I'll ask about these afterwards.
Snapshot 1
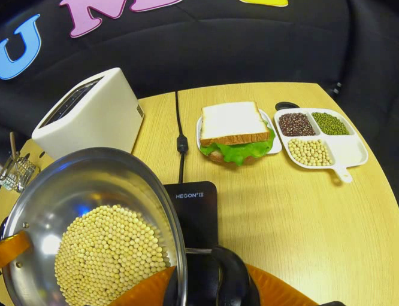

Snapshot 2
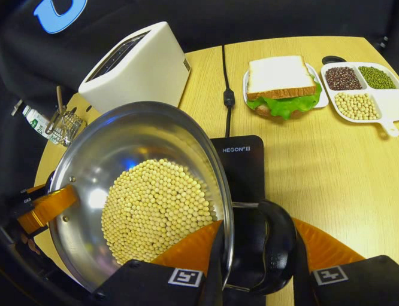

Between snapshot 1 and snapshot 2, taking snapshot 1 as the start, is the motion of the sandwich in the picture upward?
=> Yes
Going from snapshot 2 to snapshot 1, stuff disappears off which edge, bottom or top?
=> Bottom
